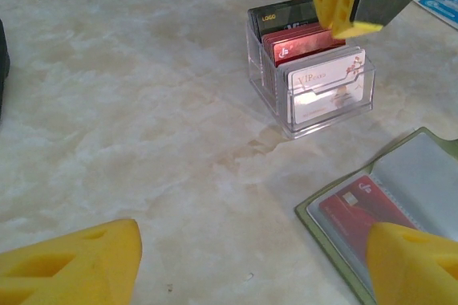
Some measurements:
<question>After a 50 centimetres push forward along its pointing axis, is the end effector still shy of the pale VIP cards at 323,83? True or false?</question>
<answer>false</answer>
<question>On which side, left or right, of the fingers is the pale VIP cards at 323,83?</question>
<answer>right</answer>
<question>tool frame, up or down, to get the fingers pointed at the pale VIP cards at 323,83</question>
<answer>down</answer>
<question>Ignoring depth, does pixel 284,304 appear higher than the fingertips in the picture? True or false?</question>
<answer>false</answer>
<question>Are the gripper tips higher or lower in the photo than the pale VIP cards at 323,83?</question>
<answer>lower</answer>
